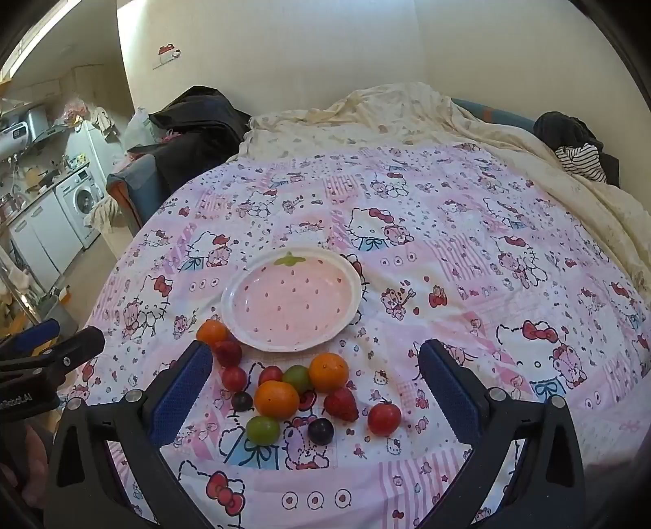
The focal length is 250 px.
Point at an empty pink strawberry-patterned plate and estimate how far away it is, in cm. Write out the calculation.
Position in the image: (353, 287)
Edge pixels: (223, 316), (360, 282)
Size in the image = √((360 - 223)² + (316 - 282)²) = 141 px
Actual size ≈ 19.7 cm
Depth = focal length · actual size / size in the image = 250 · 19.7 / 141 = 34.9 cm
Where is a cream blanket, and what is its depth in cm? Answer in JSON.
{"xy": [407, 118], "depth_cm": 112.6}
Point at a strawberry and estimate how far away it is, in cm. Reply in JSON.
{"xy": [341, 403], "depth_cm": 21.9}
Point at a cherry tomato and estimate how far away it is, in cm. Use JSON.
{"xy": [384, 418], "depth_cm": 19.4}
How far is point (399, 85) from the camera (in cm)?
118.3
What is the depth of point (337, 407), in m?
0.219
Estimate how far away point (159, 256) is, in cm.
43.2
